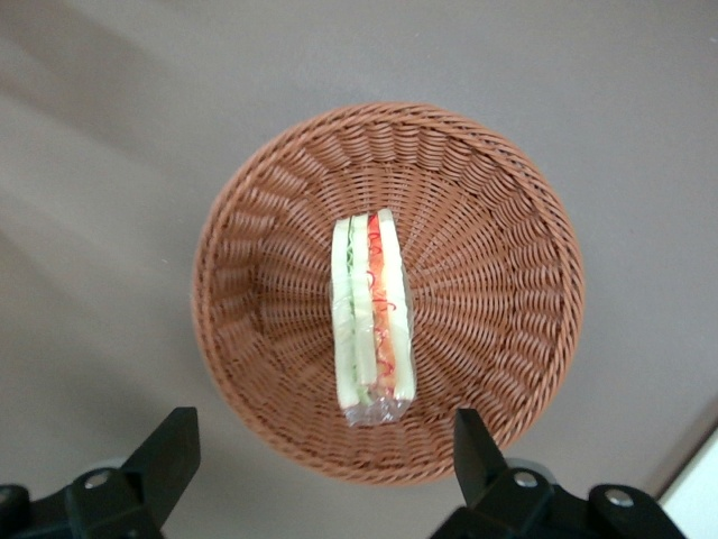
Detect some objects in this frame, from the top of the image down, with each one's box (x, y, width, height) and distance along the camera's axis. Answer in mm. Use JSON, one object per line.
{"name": "brown wicker basket", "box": [194, 103, 389, 382], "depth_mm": 355}
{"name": "wrapped sandwich", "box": [332, 209, 84, 217], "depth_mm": 284}

